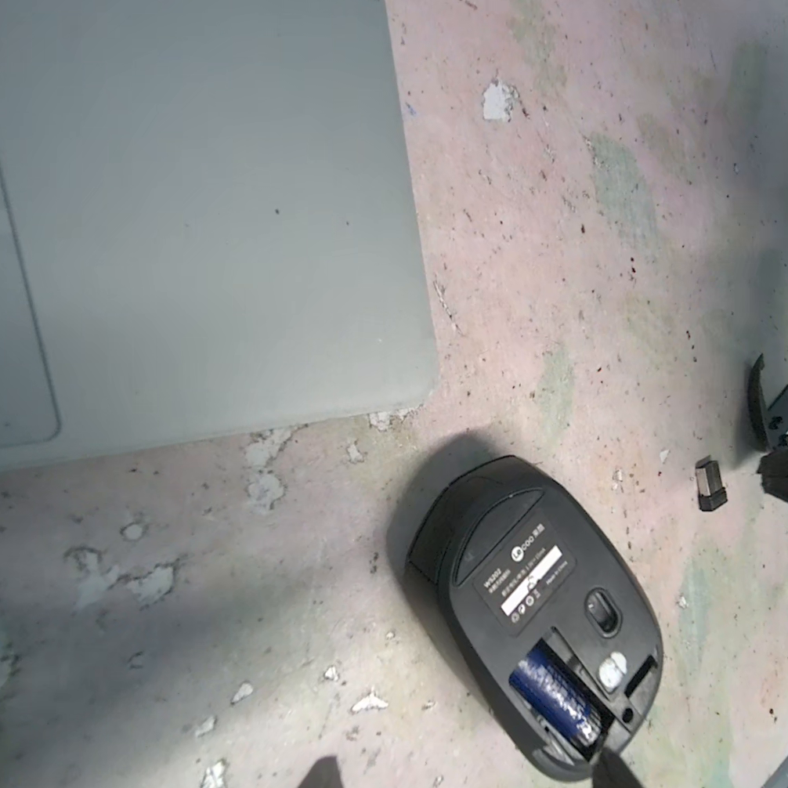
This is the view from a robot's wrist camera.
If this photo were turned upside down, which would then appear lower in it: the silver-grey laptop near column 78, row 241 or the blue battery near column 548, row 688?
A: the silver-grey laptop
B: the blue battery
A
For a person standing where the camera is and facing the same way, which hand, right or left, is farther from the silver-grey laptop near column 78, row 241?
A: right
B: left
A
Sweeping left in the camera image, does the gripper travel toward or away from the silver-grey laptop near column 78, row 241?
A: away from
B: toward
B
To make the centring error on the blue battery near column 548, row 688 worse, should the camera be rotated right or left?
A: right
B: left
B
